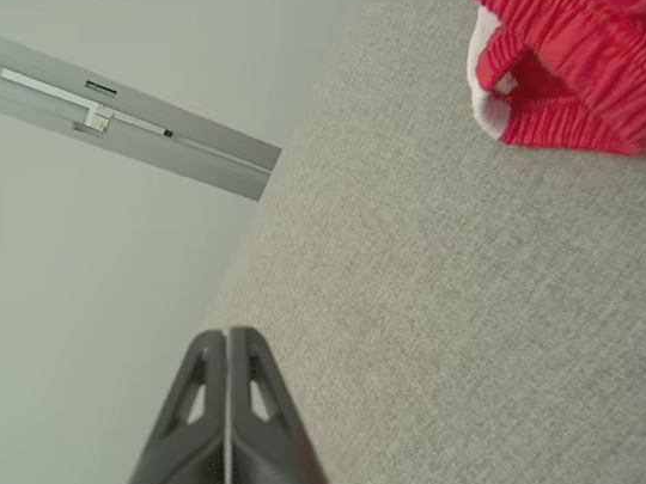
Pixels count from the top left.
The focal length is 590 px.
Question: What depth does the camera see the spot at pixel (565, 103) at? Measure in cm.
Answer: Estimated at 20.3 centimeters.

Question: 80 centimeters — is the spot at pixel (337, 139) closer than that to the camera? Return a boolean.
Answer: True

Question: What distance is the spot at pixel (547, 219) from the camera at? Measure in cm.
Answer: I'd estimate 19.9 centimeters.

Question: What's the depth of the spot at pixel (613, 359) in this frame? Measure in cm.
Answer: I'd estimate 16.7 centimeters.

Question: Tell me how far into the scene the spot at pixel (96, 388) sits, measured from the camera. Measure in cm.
Answer: It's roughly 82.7 centimeters from the lens.

Question: How far does the spot at pixel (497, 219) lie from the point of view of this shot? Measure in cm.
Answer: About 21.7 centimeters.

Question: Depth to the spot at pixel (254, 118), please. Measure in cm.
Answer: 72.2 centimeters or so.

